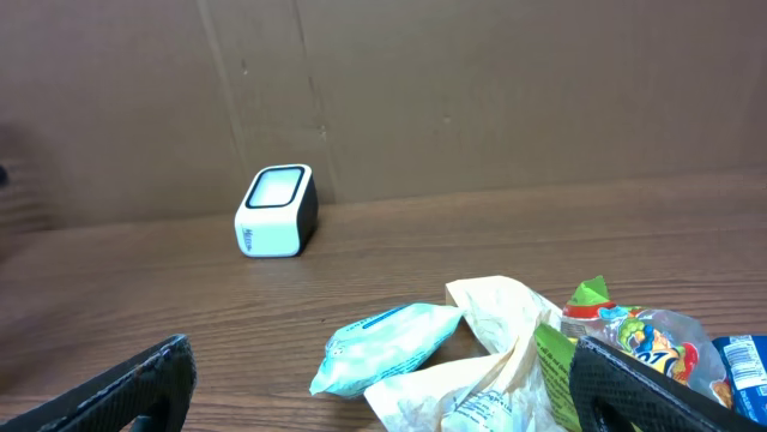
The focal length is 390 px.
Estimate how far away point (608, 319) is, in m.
0.249
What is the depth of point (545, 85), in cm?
54.7
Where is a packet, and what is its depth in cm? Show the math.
Position in the image: (381, 346)
Endpoints: (314, 378), (459, 311)
Span in pixels = sqrt((459 - 314)^2 + (378 - 311)^2) = 160 px
Real span: about 11.9 cm
Distance from the camera = focal length * real span / span in pixels = 390 * 11.9 / 160 = 29.0 cm
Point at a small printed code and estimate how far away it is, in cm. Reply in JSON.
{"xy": [744, 376], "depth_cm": 23.8}
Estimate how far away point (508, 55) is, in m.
0.537
